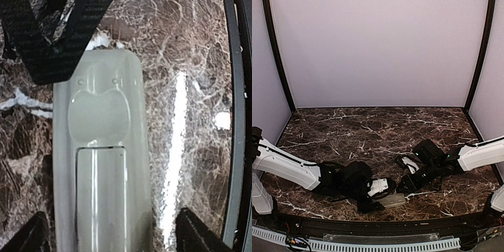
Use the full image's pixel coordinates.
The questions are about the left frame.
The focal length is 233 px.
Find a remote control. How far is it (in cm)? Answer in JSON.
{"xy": [100, 159], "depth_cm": 10.4}
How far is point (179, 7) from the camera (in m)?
0.158
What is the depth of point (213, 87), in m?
0.141
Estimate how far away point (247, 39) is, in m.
0.153
